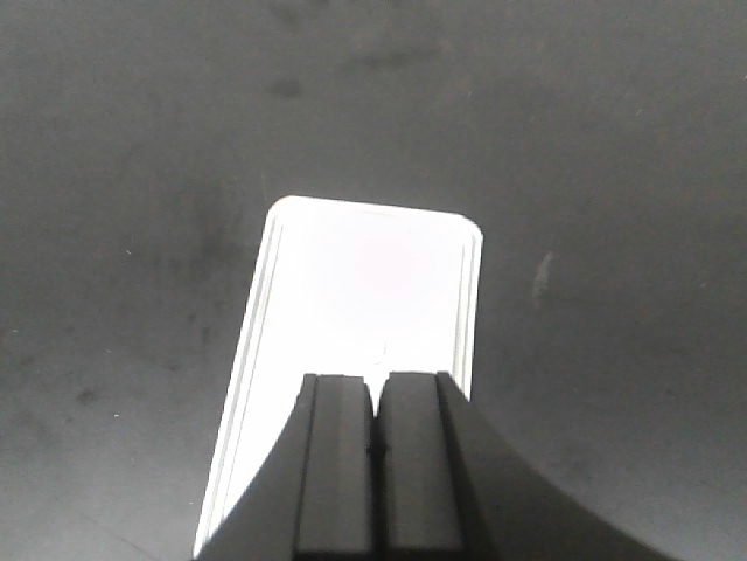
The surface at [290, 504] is 29 cm above the work surface.
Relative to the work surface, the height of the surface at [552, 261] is 0 cm.
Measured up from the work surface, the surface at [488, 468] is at 29 cm.
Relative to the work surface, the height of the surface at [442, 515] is 29 cm.
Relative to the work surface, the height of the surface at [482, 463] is 29 cm.
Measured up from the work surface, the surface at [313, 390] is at 27 cm.
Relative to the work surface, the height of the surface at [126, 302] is 0 cm.
